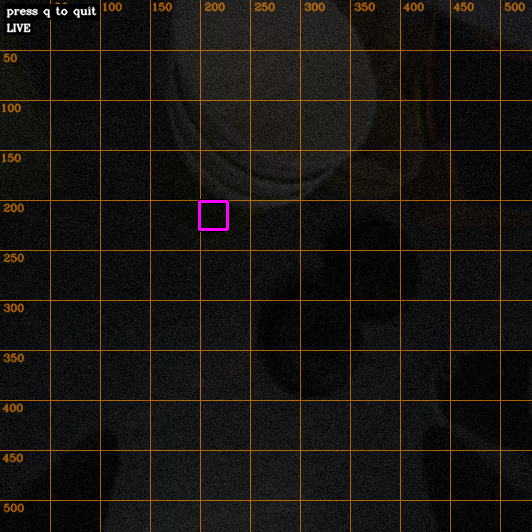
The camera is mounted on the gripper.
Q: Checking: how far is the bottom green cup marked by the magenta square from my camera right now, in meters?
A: Approx. 0.184 m
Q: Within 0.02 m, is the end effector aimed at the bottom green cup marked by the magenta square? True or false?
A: False
